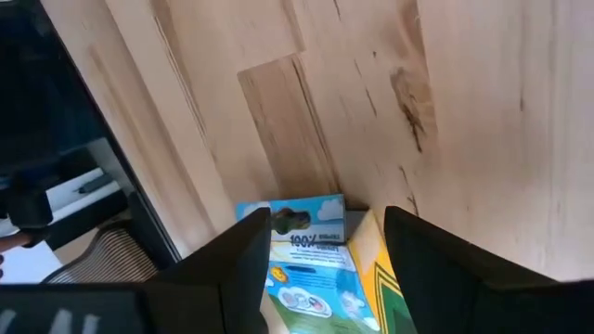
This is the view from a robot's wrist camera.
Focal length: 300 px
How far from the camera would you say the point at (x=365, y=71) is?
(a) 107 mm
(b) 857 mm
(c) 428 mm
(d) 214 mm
a

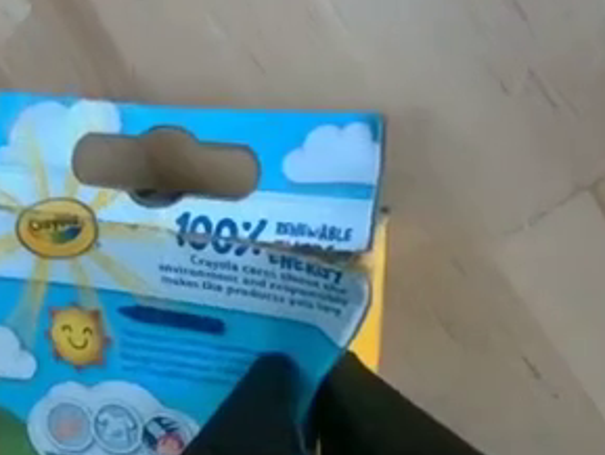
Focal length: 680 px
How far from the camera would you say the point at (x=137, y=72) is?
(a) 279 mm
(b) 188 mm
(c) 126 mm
c

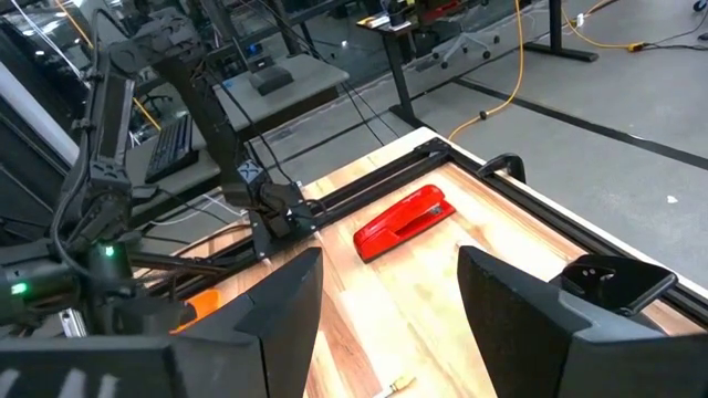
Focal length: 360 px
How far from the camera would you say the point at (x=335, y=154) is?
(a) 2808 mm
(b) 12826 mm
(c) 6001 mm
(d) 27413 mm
a

